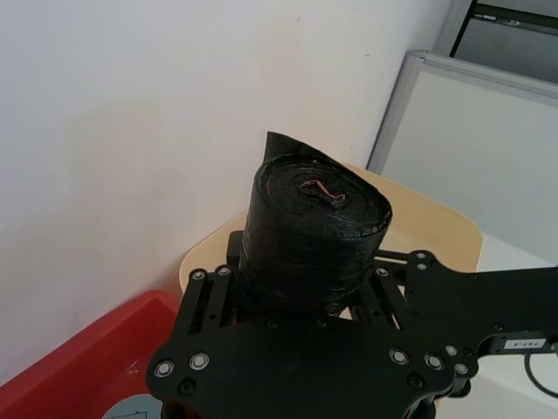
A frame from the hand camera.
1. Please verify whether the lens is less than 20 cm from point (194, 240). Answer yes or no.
No
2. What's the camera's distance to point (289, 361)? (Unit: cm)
Close to 10.4 cm.
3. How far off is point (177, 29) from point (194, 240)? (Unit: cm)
Roughly 19.2 cm in a straight line.
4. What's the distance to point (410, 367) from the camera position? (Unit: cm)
Around 10.0 cm.
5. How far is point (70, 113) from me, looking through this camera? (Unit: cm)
It's 17.9 cm away.
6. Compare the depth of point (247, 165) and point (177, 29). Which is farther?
Looks like point (247, 165).
